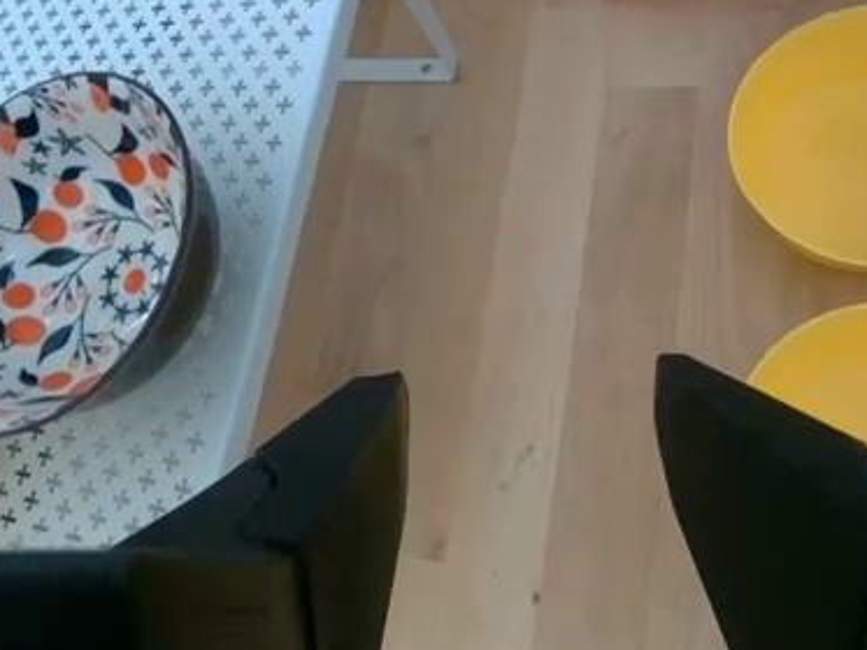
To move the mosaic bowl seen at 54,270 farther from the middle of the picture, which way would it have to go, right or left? left
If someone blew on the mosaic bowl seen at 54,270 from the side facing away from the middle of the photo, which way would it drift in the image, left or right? right
